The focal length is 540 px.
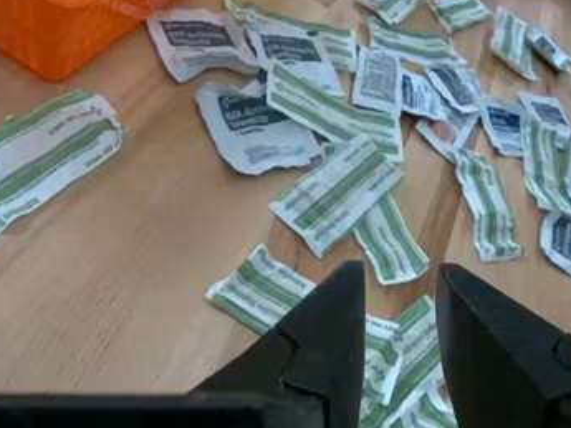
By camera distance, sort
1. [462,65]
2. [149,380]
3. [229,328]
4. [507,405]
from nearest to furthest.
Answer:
[507,405] < [149,380] < [229,328] < [462,65]

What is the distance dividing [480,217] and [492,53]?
201 millimetres

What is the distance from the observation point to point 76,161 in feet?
0.758

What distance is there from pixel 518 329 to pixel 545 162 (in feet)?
1.126

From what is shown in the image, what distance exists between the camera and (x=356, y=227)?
0.882ft

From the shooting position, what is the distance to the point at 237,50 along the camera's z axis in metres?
0.303

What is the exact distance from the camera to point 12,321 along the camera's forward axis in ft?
0.623

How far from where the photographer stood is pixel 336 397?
6.5 centimetres

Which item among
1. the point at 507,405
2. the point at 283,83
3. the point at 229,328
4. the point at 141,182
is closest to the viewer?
the point at 507,405

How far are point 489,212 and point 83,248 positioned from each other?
0.224 metres

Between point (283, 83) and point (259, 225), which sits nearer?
point (259, 225)

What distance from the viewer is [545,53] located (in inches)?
18.68

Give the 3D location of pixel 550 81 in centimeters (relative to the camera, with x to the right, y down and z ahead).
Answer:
(24.1, -12.1, 45.8)

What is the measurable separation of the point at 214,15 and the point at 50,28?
0.406 feet

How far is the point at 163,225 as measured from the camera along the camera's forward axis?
0.231 m

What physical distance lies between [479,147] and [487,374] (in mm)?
308

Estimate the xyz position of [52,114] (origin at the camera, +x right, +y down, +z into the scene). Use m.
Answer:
(-0.097, -0.042, 0.238)

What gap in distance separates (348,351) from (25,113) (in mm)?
207

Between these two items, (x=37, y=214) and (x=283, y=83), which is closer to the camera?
(x=37, y=214)

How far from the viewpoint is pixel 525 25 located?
1.612 feet

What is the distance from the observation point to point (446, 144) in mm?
338

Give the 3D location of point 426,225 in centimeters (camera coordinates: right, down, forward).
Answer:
(7.8, 0.6, 29.1)

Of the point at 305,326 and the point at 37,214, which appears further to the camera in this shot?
the point at 37,214
